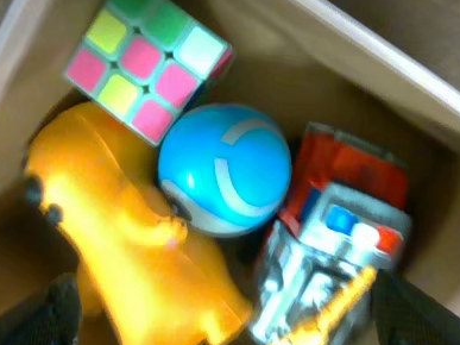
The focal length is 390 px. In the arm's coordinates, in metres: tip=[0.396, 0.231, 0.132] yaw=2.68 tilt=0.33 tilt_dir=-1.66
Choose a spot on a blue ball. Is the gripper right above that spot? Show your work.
Blue ball: pixel (224, 155)
Where the gripper would land: (236, 218)
Gap right in the image ≈ -0.005 m
Gap up in the image ≈ 0.026 m
Image right, in the arm's axes = (cos(yaw), sin(yaw)) = (cos(2.68), sin(2.68)) = (-0.895, 0.445)
Image up, in the arm's axes = (-sin(yaw), cos(yaw)) = (-0.445, -0.895)
Move = gap right × image right + gap up × image up = -0.005 × (-0.895, 0.445) + 0.026 × (-0.445, -0.895) = (-0.007, -0.025) m
Goal = tip + move = (0.396, 0.231) + (-0.007, -0.025) = (0.389, 0.206) m
Distance to move = √((-0.007)² + (-0.025)²) = 0.026 m
Lined up (within 0.02 m)? 0.026 ≥ 0.02, so no
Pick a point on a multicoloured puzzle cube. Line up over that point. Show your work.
Multicoloured puzzle cube: pixel (150, 55)
Where the gripper would land: (236, 218)
Gap right in the image ≈ -0.040 m
Gap up in the image ≈ 0.069 m
Image right, in the arm's axes = (cos(yaw), sin(yaw)) = (cos(2.68), sin(2.68)) = (-0.895, 0.445)
Image up, in the arm's axes = (-sin(yaw), cos(yaw)) = (-0.445, -0.895)
Move = gap right × image right + gap up × image up = -0.040 × (-0.895, 0.445) + 0.069 × (-0.445, -0.895) = (0.005, -0.080) m
Goal = tip + move = (0.396, 0.231) + (0.005, -0.080) = (0.401, 0.151) m
Distance to move = √(0.005² + (-0.080)²) = 0.080 m
Lined up before moving (within 0.02 m)? 0.080 ≥ 0.02, so no
